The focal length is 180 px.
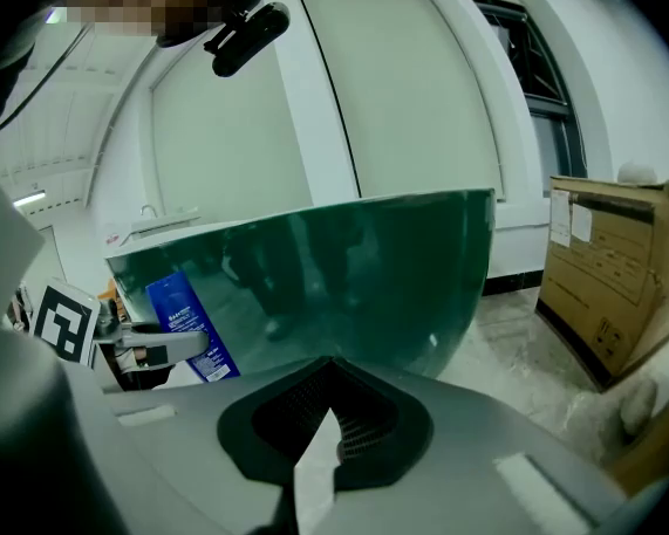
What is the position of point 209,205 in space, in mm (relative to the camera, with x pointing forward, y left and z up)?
(1071, 884, 444)

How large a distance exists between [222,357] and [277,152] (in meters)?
1.020

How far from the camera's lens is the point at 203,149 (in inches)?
36.76

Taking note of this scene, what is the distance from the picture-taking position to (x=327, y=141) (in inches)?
27.50

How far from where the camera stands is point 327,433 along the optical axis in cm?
35.2

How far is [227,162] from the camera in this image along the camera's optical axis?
0.933 m

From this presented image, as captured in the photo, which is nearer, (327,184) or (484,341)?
(484,341)

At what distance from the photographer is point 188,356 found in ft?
0.484

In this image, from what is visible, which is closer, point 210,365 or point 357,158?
point 210,365

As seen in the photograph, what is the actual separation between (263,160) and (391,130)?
0.707 m

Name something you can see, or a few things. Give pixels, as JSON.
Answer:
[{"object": "bottle", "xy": [186, 317]}]

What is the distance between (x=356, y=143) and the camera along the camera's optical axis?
785 mm

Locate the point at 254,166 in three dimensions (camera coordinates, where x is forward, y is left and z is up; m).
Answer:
(0.912, 0.464, 0.591)

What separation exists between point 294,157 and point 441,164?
744 mm

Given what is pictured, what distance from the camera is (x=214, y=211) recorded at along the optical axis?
3.528ft

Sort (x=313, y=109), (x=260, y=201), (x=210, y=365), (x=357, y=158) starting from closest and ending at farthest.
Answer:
(x=210, y=365) < (x=313, y=109) < (x=357, y=158) < (x=260, y=201)

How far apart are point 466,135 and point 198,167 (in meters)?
1.647

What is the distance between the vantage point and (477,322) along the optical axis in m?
0.573
